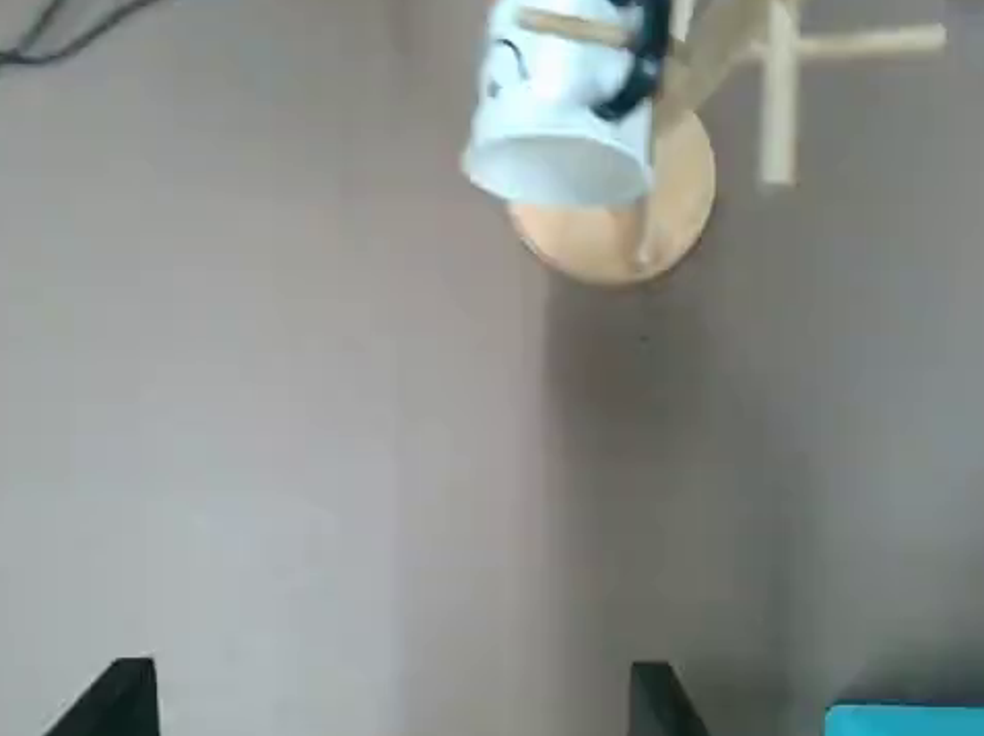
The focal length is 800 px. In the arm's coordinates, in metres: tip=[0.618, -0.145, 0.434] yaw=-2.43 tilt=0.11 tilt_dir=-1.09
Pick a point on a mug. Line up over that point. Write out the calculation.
Mug: at (564, 95)
Where the gripper would land: (425, 472)
Gap right in the picture: about 0.068 m
Gap up in the picture: about 0.194 m
Picture right, in the arm's axes = (cos(yaw), sin(yaw)) = (cos(-2.43), sin(-2.43)) = (-0.757, -0.653)
Picture up, in the arm's axes = (-sin(yaw), cos(yaw)) = (0.653, -0.757)
Move = gap right * picture right + gap up * picture up = 0.068 * (-0.757, -0.653) + 0.194 * (0.653, -0.757) = (0.075, -0.191) m
New position = tip + move = (0.618, -0.145) + (0.075, -0.191) = (0.693, -0.336) m
Length of the move = sqrt(0.075^2 + (-0.191)^2) = 0.205 m
Already lined up (within 0.02 m)? 0.205 >= 0.02, so no
